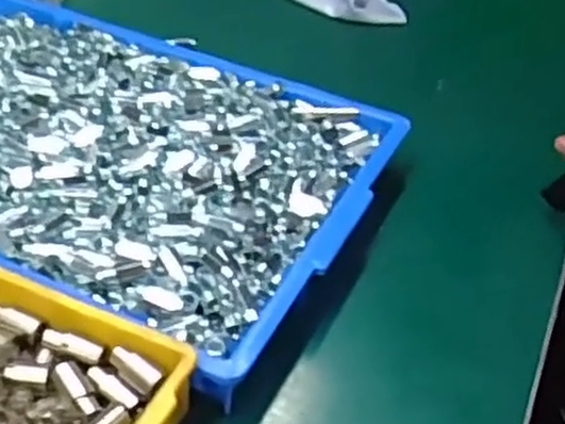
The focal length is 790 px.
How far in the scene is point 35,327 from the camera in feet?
1.424

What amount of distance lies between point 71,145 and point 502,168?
0.342 m

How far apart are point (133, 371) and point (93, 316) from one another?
3.9 centimetres

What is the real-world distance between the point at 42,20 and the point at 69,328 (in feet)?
1.190

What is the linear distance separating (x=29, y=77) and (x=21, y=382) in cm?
26.1

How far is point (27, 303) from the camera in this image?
437 mm

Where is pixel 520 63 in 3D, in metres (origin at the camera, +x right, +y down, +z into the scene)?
(0.216, -0.134, 0.732)

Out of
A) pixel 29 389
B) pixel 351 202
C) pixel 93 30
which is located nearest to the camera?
pixel 29 389

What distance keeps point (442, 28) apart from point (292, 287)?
0.447 meters

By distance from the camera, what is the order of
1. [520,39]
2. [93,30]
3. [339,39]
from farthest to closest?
[339,39]
[520,39]
[93,30]

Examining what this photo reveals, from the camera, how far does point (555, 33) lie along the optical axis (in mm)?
782

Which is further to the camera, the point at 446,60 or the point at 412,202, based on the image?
the point at 446,60

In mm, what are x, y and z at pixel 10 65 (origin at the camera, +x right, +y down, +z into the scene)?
(-202, -108, 594)

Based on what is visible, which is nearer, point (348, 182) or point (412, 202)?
point (348, 182)

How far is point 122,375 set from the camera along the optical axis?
16.39 inches

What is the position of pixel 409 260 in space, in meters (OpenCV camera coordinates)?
(0.104, 0.040, 0.651)

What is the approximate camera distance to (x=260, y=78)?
2.113 ft

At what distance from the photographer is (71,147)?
0.534m

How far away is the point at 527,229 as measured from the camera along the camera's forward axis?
0.598 metres

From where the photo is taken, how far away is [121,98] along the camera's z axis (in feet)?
1.929

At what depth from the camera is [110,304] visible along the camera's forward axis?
45.8 centimetres

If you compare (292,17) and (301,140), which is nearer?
(301,140)

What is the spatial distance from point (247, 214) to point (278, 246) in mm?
31
